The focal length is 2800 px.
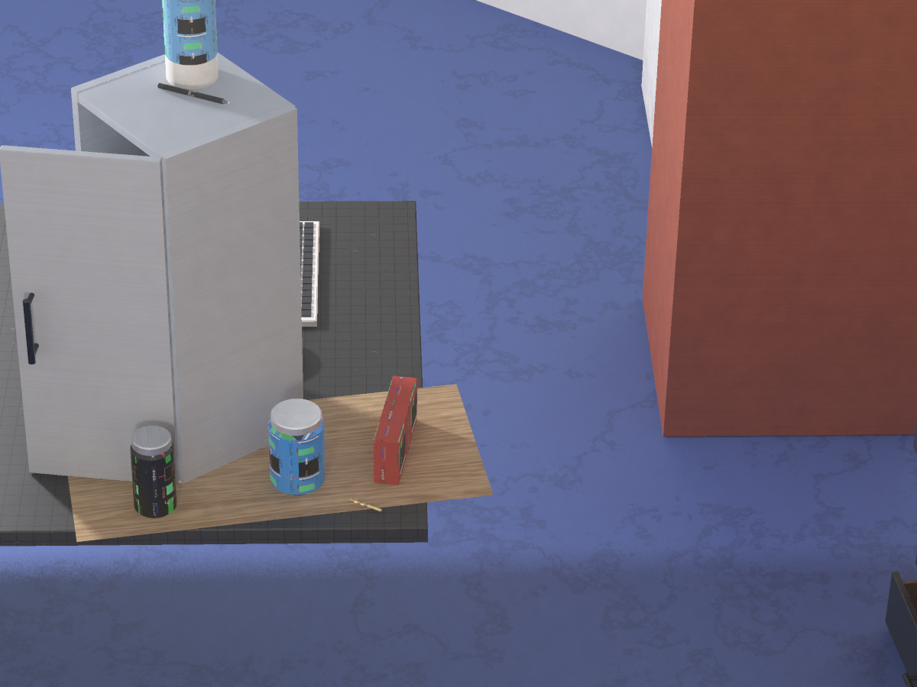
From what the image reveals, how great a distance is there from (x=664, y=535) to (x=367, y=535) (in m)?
1.248

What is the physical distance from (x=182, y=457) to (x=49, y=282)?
358 mm

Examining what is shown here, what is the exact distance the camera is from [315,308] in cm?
461.2

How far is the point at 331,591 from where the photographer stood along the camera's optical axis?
5.160 meters

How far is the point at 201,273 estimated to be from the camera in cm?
406.6

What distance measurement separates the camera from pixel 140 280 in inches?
158.70

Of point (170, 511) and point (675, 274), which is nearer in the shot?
point (170, 511)

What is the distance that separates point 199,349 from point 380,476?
0.346 meters

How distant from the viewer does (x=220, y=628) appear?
507.3cm

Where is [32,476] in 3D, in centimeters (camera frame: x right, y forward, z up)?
(-64.8, 426.0, -20.3)

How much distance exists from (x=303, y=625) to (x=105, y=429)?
39.24 inches

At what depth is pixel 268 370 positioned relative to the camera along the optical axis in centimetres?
425.4

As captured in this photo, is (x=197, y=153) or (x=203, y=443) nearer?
(x=197, y=153)

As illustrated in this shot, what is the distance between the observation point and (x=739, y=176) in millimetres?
5206

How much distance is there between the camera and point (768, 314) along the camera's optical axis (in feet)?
17.684

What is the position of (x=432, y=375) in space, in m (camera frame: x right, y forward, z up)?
(-0.054, 5.715, -0.066)

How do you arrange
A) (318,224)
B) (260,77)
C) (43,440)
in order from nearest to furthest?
(43,440), (318,224), (260,77)
